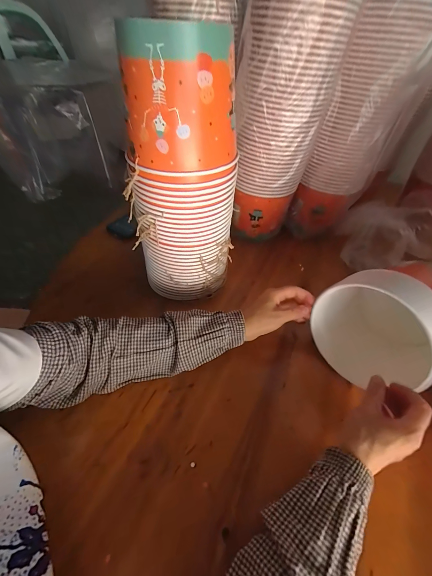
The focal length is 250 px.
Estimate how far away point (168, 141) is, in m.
0.328
